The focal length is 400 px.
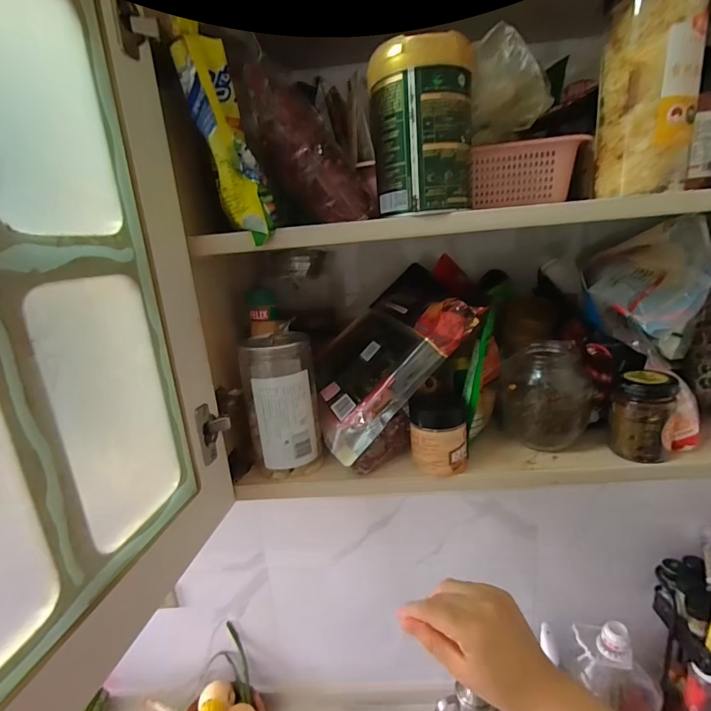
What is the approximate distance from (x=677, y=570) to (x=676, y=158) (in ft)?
2.445

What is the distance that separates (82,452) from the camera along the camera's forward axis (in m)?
0.270

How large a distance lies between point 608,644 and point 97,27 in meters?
1.076

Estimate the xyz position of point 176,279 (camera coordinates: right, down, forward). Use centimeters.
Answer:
(-16.1, -6.8, 36.5)

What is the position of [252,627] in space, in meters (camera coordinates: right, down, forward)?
(-0.222, 0.587, 0.873)

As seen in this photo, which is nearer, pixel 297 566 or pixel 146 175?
pixel 146 175

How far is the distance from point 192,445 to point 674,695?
103.1 cm

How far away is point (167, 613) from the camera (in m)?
1.003

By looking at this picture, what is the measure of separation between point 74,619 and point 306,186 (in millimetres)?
397

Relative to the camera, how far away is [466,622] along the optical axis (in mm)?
335

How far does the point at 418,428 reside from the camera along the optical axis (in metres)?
0.449

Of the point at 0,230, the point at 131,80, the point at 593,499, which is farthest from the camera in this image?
the point at 593,499

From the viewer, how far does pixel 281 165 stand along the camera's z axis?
41.6 centimetres

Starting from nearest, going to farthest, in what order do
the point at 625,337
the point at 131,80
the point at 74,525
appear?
the point at 74,525 < the point at 131,80 < the point at 625,337

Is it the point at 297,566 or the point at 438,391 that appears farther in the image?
the point at 297,566

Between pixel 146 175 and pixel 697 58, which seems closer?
pixel 146 175

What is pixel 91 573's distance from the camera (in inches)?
10.69

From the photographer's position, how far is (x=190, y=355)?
382mm

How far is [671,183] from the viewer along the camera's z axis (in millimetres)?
404

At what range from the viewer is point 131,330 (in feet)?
1.042

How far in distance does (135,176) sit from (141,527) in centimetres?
27.7

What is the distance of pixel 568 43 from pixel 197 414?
676mm

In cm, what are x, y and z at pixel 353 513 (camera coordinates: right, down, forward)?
(-0.4, 32.7, 83.6)
